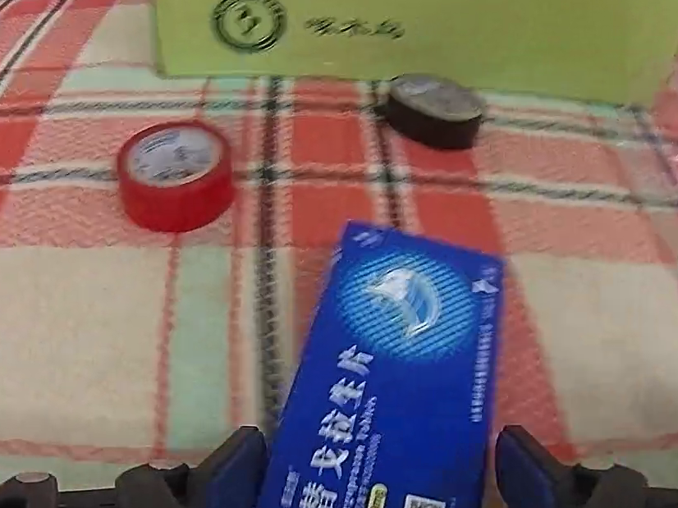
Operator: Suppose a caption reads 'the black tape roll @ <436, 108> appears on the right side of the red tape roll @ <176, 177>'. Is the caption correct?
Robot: yes
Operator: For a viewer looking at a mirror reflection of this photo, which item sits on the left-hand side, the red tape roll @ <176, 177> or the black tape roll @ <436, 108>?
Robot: the black tape roll
